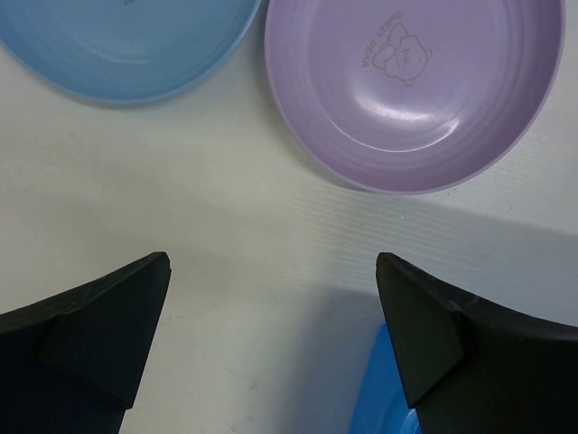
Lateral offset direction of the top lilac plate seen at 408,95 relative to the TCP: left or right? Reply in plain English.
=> For the top lilac plate seen at 408,95, it's right.
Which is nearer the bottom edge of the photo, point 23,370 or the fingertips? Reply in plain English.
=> Point 23,370 is nearer the bottom of the photo than the fingertips.
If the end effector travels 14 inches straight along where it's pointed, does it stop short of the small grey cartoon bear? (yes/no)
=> no
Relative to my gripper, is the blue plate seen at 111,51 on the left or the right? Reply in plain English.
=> From what I can see, left.
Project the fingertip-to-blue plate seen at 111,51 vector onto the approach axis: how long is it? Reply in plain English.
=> Roughly 7 inches ahead of the tips.
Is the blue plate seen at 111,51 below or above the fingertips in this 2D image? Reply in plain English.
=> In the 2D image, the blue plate seen at 111,51 is above the fingertips.
